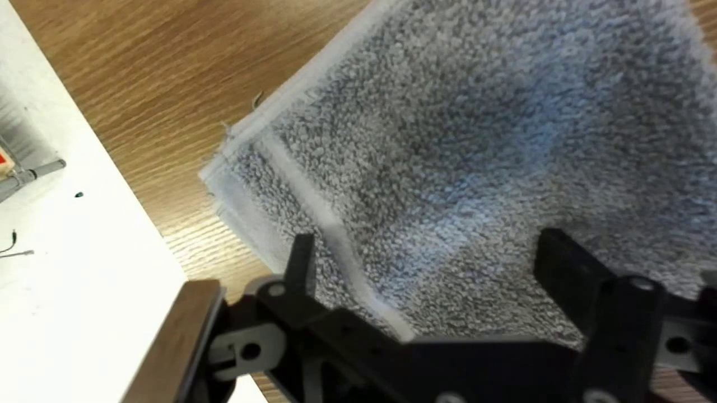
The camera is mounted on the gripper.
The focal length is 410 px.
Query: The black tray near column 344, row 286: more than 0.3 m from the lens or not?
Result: Not in view
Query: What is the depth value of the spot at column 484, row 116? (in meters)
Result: Approx. 0.153 m
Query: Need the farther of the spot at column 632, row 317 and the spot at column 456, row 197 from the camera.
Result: The spot at column 456, row 197
